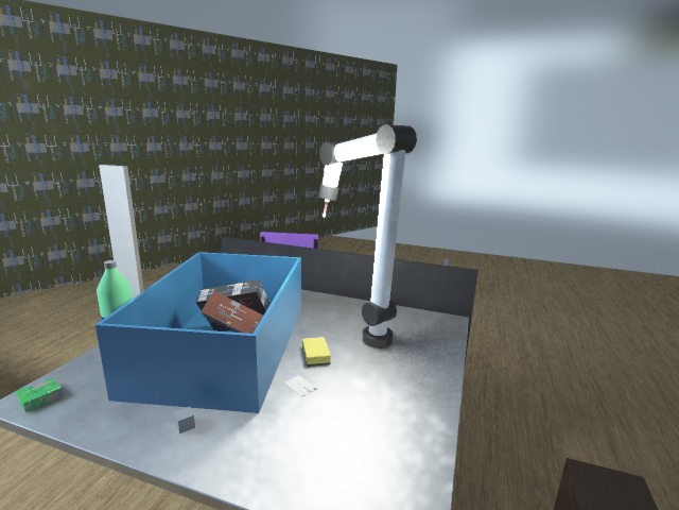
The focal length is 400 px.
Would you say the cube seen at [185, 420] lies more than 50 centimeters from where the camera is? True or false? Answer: True
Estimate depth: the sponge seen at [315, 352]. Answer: 123.1 centimeters
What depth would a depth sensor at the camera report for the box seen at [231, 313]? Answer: 119.0 centimeters
